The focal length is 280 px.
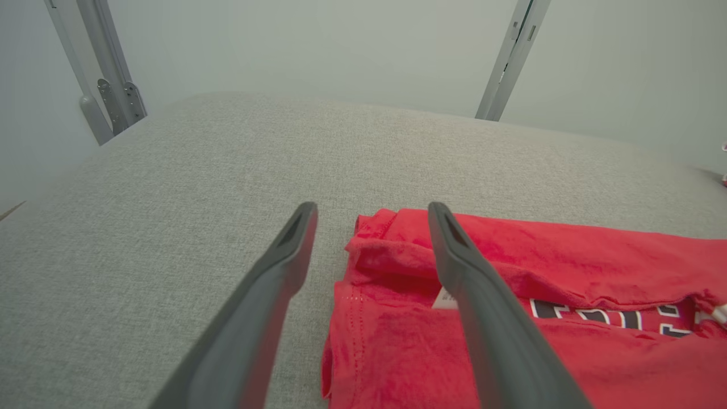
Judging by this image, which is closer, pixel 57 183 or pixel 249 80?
pixel 57 183

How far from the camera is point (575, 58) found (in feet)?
2.234

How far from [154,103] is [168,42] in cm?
19.2

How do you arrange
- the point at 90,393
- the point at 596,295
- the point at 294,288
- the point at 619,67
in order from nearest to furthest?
the point at 294,288 < the point at 90,393 < the point at 596,295 < the point at 619,67

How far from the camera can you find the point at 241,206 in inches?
9.10

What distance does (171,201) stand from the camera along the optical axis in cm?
22.9

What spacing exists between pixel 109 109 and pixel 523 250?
1.059m

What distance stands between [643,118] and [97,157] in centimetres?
121.1

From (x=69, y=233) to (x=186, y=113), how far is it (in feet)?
0.745

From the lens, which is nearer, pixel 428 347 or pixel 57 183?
pixel 428 347

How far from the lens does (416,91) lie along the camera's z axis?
29.38 inches

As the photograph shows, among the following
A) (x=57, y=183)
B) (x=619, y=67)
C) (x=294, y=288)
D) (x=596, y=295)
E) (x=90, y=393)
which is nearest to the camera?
(x=294, y=288)

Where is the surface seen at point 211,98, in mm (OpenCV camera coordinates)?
(-235, -150, 422)

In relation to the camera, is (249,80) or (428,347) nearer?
(428,347)

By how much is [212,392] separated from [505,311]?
0.064 meters

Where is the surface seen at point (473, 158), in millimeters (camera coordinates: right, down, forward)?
(134, -45, 331)

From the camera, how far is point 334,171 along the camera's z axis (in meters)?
0.280

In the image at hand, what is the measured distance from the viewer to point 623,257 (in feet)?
0.703

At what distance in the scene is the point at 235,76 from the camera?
73.1 cm

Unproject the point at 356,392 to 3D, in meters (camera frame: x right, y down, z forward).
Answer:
(-0.003, 0.098, 0.134)

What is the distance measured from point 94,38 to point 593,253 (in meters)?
1.061

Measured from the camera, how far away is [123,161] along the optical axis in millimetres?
273

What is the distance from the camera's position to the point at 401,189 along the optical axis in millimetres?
269
